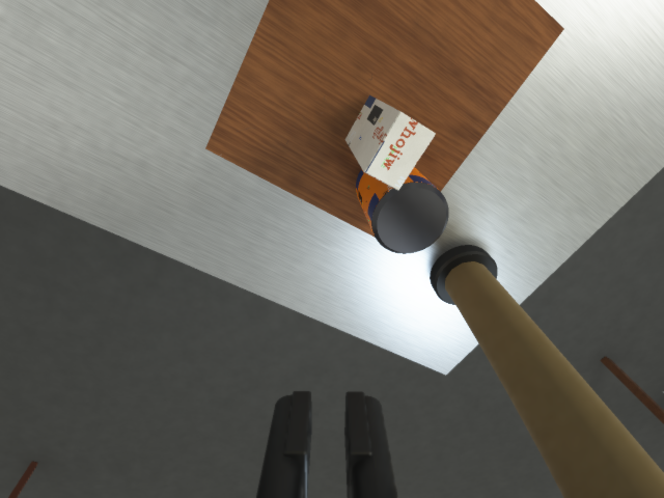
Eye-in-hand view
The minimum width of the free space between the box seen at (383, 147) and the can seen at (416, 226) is 0.2 in.
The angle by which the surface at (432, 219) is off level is 0 deg.
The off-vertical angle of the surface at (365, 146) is 0 deg.
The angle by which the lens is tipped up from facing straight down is 30 deg.
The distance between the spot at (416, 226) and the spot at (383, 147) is 3.5 in.
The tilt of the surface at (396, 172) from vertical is 90 deg.
